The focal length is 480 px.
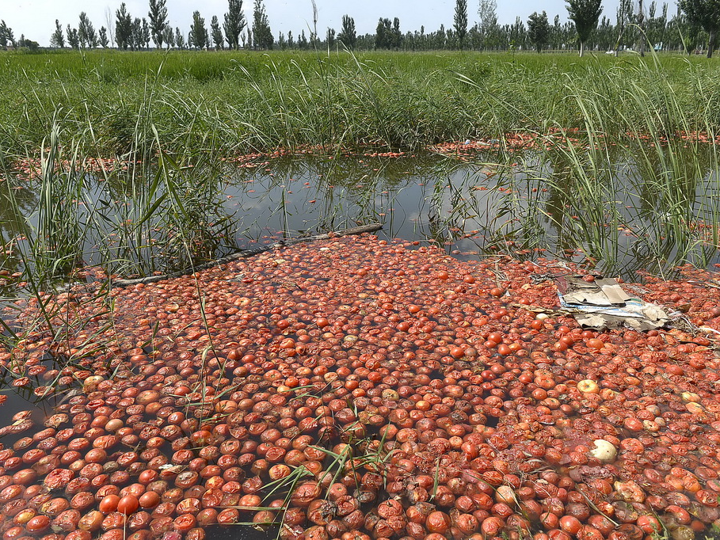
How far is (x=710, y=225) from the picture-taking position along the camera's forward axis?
367cm

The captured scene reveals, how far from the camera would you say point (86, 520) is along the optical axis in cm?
138

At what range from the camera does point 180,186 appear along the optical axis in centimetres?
309

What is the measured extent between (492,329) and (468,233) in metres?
1.48

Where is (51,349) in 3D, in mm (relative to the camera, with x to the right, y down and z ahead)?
(-1445, 373, 2232)

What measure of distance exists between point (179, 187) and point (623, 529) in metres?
2.82

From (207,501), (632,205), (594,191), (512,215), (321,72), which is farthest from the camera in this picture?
(321,72)

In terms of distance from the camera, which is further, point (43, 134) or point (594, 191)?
point (43, 134)

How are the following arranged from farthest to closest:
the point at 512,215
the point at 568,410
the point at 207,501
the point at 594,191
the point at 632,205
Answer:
the point at 632,205, the point at 512,215, the point at 594,191, the point at 568,410, the point at 207,501

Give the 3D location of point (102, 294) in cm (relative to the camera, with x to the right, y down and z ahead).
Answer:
(-133, 13, 247)

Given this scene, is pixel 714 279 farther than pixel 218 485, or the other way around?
pixel 714 279

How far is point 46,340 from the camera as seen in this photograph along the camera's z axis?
7.57ft

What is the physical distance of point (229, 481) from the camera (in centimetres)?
153

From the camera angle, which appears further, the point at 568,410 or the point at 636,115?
the point at 636,115

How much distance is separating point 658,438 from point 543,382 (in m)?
0.44

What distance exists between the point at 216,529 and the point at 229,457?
0.27 meters

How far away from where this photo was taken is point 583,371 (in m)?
2.08

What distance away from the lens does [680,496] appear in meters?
1.44

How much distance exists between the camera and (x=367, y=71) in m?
7.35

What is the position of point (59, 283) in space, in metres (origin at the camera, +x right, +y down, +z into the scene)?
(-1.78, 0.08, 2.82)

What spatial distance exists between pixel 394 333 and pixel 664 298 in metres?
1.52

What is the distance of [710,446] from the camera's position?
161cm

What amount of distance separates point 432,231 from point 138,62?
37.7 ft
